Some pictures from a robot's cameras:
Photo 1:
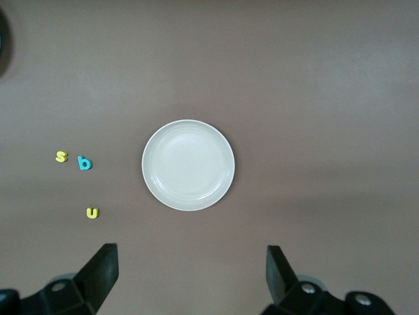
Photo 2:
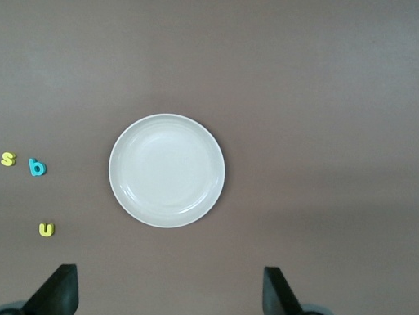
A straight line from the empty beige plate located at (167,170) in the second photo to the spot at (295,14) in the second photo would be 339 mm long.
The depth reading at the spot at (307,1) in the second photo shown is 524 mm.
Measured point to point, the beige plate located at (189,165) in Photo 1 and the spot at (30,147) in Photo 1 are 365 mm apart.
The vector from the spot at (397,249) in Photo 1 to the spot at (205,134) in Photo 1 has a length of 515 mm.
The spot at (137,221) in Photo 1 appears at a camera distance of 591 mm.
